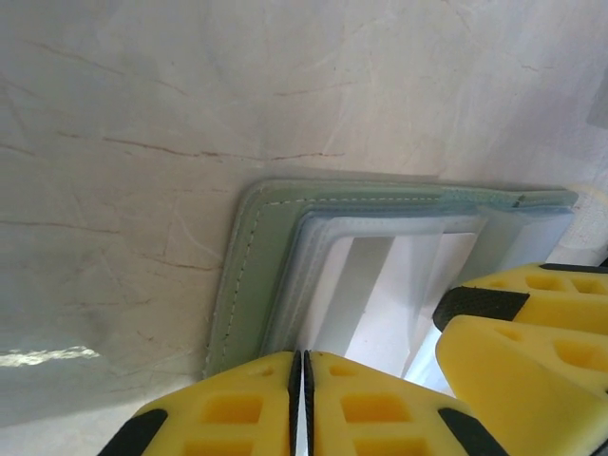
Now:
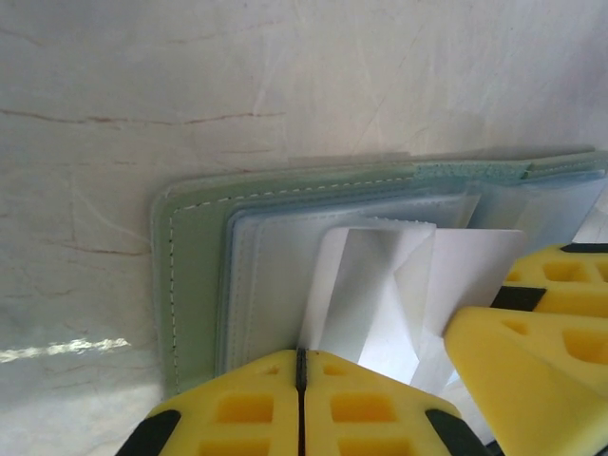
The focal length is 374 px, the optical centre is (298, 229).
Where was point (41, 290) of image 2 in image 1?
[126, 299]
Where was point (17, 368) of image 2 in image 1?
[88, 371]
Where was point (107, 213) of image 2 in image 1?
[195, 232]
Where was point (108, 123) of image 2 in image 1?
[215, 157]
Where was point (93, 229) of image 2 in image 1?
[181, 246]
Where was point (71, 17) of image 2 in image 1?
[210, 73]
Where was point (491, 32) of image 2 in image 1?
[501, 96]
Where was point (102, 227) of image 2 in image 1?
[188, 245]
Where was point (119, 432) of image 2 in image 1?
hidden
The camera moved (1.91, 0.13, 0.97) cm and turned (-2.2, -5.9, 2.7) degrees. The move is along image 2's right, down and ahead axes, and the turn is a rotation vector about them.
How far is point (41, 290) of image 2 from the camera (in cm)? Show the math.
Match in image 1: (126, 299)
Lens distortion: small
With the camera's turn undone = (126, 299) rotated by (2.2, 5.9, -2.7) degrees = (175, 289)
Shift in x = 175 − 41 = 134 px
Pixels from centre = 175 − 298 = -123 px
Depth = (focal length × move right − pixels from centre × move ahead) ÷ shift = (374 × 1.91 − (-123) × 0.97) ÷ 134 = (714.34 − (-119.31)) ÷ 134 = 833.65 ÷ 134 = 6.2 cm
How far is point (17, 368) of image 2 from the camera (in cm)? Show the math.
Match in image 1: (88, 371)
Lens distortion: small
With the camera's turn undone = (88, 371) rotated by (2.2, 5.9, -2.7) degrees = (144, 357)
Shift in x = 144 − 17 = 127 px
Pixels from centre = 144 − 298 = -154 px
Depth = (focal length × move right − pixels from centre × move ahead) ÷ shift = (374 × 1.91 − (-154) × 0.97) ÷ 127 = (714.34 − (-149.38)) ÷ 127 = 863.72 ÷ 127 = 6.8 cm
